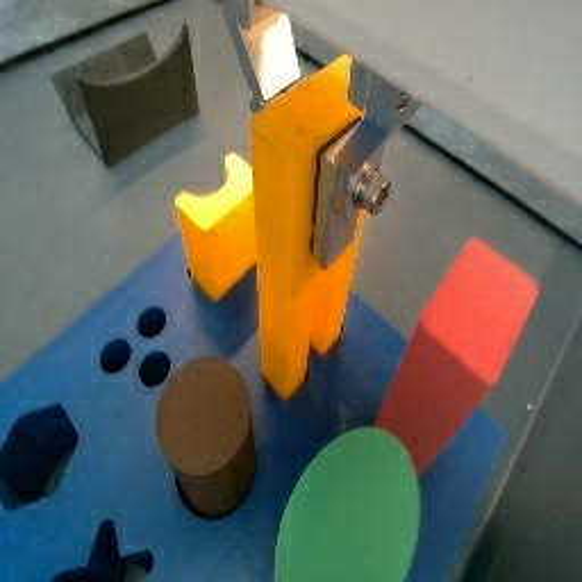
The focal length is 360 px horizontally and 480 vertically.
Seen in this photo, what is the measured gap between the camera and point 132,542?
6.69 inches

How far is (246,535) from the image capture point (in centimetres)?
17.2

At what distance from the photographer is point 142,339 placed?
0.222 metres

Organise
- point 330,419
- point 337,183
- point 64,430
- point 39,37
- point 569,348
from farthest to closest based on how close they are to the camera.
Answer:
point 39,37 > point 569,348 > point 64,430 > point 330,419 > point 337,183

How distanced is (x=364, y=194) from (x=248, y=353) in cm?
13.0

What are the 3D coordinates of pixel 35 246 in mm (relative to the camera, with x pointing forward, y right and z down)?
(324, -229, -32)

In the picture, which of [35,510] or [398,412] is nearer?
[398,412]

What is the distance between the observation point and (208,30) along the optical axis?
0.522 m

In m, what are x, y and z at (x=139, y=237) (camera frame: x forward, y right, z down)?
(0.331, -0.135, -0.039)

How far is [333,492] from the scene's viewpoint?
3.29 inches

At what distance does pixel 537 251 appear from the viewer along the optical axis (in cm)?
33.0

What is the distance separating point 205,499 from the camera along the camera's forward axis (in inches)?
6.11

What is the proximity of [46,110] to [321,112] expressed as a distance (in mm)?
443

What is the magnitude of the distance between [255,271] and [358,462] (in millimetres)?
174

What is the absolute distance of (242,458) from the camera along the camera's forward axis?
5.96 inches

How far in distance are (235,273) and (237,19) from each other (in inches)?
5.50

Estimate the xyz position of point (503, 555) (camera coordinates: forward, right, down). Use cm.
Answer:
(19.7, 12.3, 11.0)

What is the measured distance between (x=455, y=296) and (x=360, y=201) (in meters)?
0.039

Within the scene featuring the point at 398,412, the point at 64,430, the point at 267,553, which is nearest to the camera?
the point at 398,412

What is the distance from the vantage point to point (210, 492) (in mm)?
150

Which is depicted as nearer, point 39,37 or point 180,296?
point 180,296

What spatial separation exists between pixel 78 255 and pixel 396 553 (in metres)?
0.330

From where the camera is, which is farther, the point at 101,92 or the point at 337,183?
the point at 101,92
